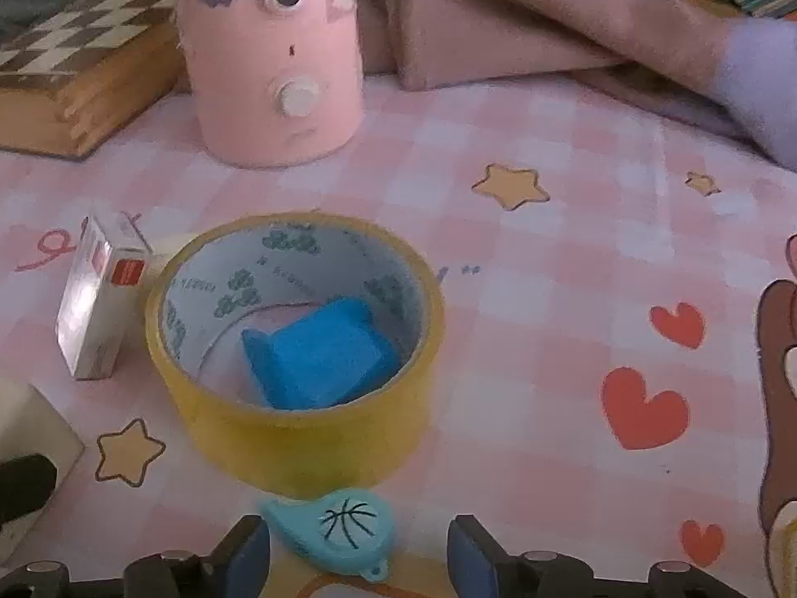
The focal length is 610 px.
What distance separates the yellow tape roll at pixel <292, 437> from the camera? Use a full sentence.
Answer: From the look of it, the yellow tape roll at pixel <292, 437> is 160 mm from the camera.
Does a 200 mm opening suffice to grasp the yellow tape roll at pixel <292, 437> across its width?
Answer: yes
